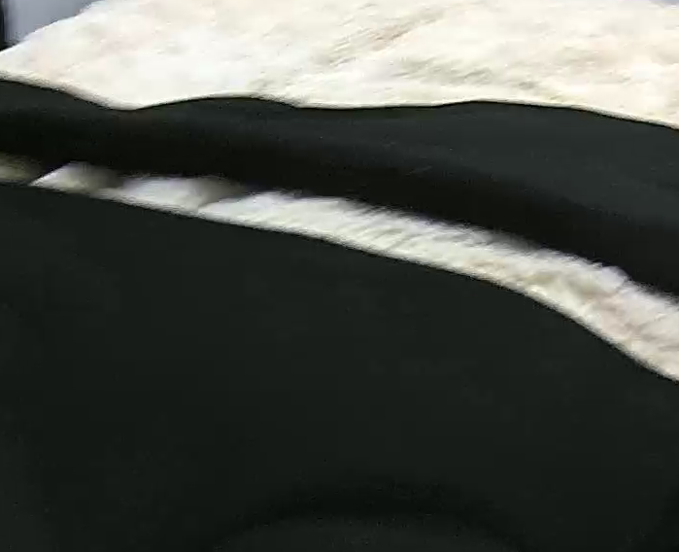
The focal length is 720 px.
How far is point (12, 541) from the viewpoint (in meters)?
0.137

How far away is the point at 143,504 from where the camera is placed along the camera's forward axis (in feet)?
0.475

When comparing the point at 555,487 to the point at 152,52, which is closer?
the point at 555,487

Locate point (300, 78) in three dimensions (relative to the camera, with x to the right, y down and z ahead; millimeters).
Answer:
(-22, -118, 414)

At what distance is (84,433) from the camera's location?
6.33 inches

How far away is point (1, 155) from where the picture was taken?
29.8 centimetres

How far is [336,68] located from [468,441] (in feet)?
1.049

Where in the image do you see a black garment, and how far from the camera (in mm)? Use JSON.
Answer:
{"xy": [322, 387], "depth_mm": 169}

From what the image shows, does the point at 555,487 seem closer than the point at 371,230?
Yes

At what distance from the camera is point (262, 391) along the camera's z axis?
16.9 centimetres

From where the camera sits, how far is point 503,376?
0.569ft

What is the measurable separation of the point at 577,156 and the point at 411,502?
18.3 centimetres

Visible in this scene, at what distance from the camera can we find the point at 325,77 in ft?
1.365

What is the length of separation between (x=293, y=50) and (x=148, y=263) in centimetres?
30.3

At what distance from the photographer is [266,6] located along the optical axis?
0.588m

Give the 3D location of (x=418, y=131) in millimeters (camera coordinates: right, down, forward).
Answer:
(31, -58, 283)

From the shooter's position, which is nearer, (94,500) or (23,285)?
(94,500)

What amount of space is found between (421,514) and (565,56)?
0.408 metres
